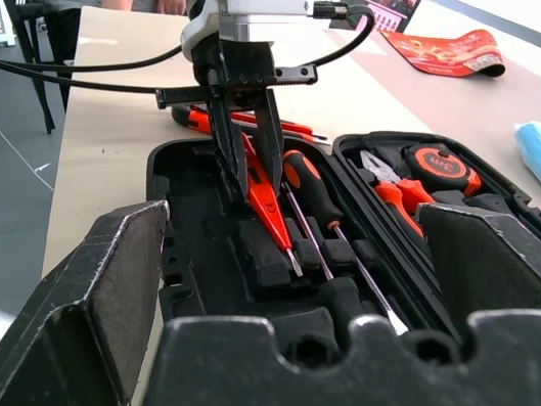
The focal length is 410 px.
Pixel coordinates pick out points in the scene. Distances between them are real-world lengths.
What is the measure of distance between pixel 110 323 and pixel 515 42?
112.9 cm

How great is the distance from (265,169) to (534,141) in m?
0.327

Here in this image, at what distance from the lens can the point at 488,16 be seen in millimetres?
979

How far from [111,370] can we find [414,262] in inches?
8.51

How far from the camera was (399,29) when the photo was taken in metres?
0.998

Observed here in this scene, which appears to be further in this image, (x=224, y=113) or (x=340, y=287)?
(x=224, y=113)

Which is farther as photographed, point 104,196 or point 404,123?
point 404,123

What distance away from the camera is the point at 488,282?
0.240ft

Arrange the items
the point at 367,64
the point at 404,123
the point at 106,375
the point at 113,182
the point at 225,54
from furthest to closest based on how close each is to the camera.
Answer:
the point at 367,64 → the point at 404,123 → the point at 113,182 → the point at 225,54 → the point at 106,375

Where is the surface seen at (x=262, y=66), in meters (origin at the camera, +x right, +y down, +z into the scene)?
(-0.005, -0.088, 0.260)

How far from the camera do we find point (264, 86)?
27.0 centimetres

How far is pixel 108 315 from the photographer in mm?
64

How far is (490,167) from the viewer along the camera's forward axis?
35.9 cm

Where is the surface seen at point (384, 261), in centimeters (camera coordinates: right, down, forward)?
(7.0, 3.6, 25.2)

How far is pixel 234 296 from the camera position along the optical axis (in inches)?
9.03

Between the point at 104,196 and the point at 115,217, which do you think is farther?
the point at 104,196

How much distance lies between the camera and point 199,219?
0.271 metres

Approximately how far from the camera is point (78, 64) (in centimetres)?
44.9

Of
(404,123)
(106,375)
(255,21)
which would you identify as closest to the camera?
(106,375)

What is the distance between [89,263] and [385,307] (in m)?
0.195

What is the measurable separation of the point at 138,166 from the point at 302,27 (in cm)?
17.8

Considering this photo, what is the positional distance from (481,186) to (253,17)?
259 mm

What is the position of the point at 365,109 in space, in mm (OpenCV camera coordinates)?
(113, -111, 484)
